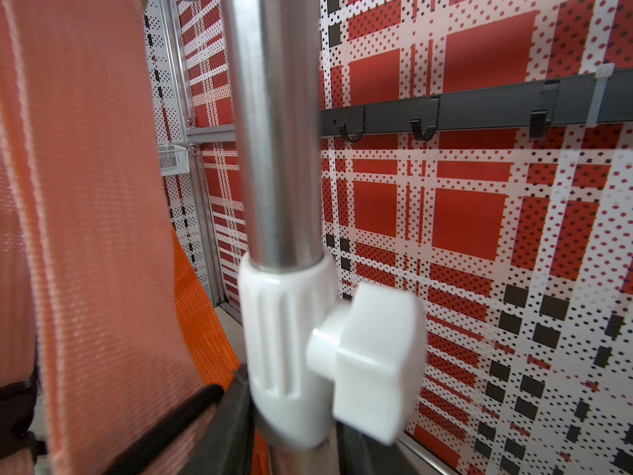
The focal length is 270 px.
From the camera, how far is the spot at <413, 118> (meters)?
0.278m

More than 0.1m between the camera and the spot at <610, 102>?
Yep

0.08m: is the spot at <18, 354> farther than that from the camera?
Yep

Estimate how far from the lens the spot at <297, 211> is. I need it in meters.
0.062m

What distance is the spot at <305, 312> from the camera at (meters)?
0.064m

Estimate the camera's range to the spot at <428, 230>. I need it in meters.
0.353m

